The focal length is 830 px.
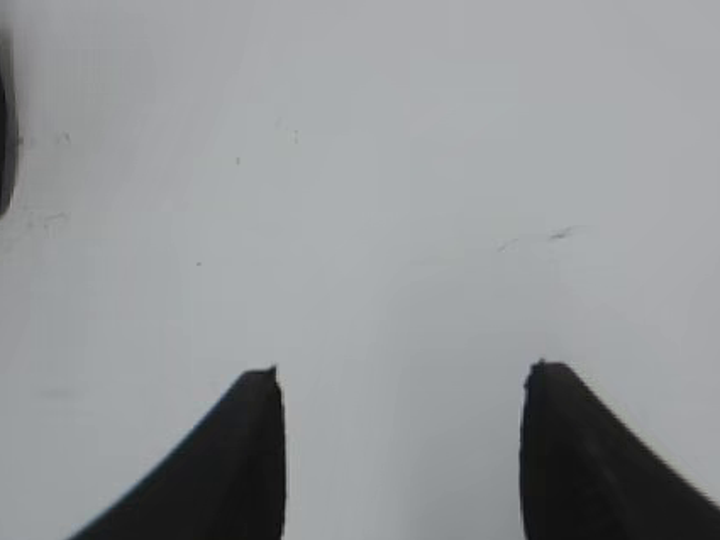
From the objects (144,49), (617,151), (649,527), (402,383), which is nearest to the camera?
(649,527)

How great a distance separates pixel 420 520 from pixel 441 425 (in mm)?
40

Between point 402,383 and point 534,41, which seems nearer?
point 402,383

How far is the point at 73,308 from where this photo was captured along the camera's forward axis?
1.278ft

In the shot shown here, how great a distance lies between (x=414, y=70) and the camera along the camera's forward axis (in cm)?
45.7

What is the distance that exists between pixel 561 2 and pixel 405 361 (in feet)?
0.815

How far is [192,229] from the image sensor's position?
1.342 ft

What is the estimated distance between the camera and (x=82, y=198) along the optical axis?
424 mm

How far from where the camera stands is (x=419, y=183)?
415mm

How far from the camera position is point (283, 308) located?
15.02 inches

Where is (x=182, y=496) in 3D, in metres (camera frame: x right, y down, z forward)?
(-0.018, 0.023, 0.085)

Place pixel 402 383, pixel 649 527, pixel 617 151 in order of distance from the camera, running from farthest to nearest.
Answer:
1. pixel 617 151
2. pixel 402 383
3. pixel 649 527

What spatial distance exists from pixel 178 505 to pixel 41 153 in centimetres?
39.7

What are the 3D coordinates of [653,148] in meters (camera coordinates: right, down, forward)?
(0.150, -0.062, 0.417)

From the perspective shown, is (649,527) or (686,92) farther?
(686,92)

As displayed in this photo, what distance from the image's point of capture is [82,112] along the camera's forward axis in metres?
0.457

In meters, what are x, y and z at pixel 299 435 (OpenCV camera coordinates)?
(-0.025, 0.069, 0.348)

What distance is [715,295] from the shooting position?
0.369 meters

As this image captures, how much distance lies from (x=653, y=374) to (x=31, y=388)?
26.7 cm

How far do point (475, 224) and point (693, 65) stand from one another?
0.162 m

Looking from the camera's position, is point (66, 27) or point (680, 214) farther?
point (66, 27)

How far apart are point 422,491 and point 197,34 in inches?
11.60

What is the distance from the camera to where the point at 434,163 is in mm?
421
